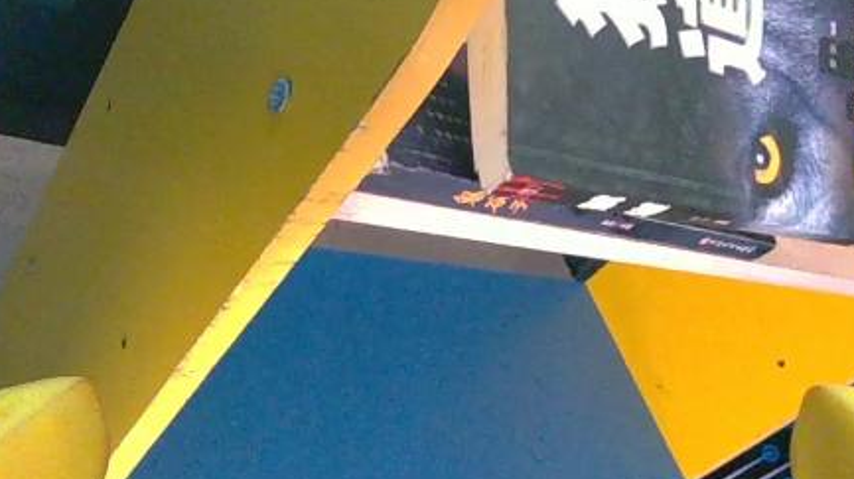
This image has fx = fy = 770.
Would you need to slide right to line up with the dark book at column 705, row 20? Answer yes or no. Yes
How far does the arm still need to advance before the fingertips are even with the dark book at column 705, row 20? I'd say 17.4cm.
